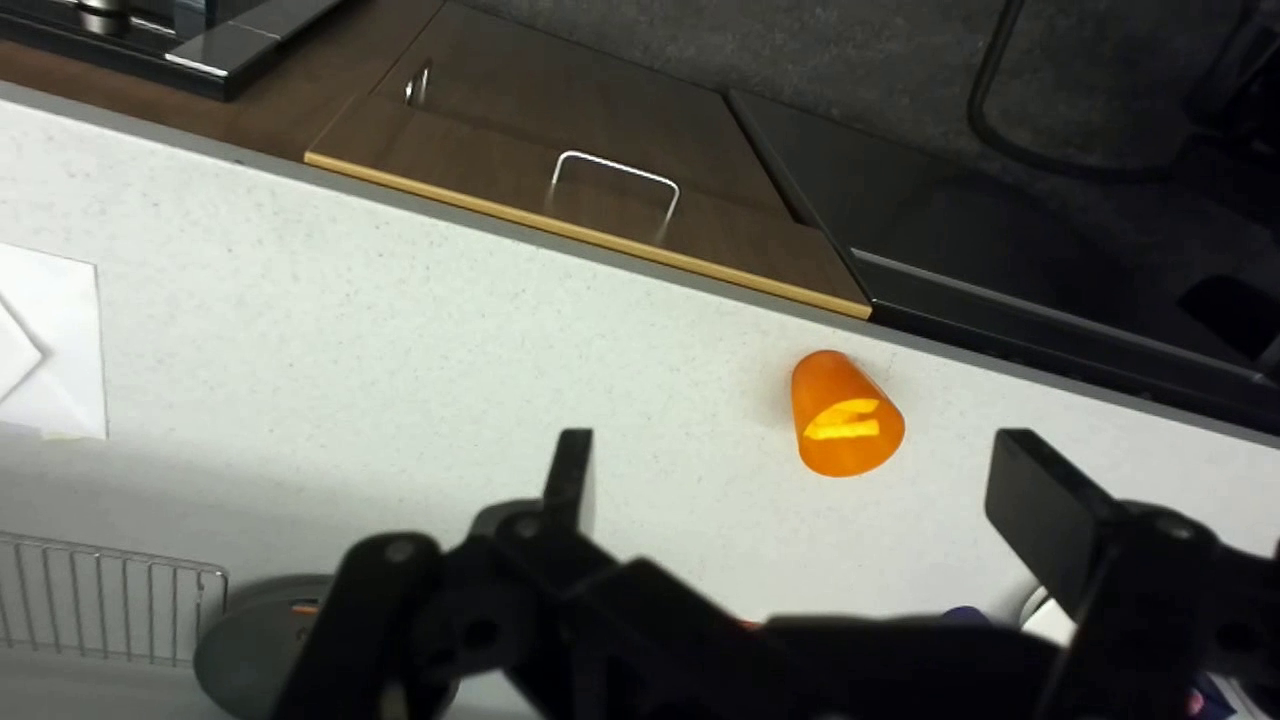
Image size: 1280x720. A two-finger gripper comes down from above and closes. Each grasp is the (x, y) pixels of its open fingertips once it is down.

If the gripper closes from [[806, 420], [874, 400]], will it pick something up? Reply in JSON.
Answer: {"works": false, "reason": "too_narrow"}

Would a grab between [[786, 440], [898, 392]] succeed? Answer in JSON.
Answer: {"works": true}

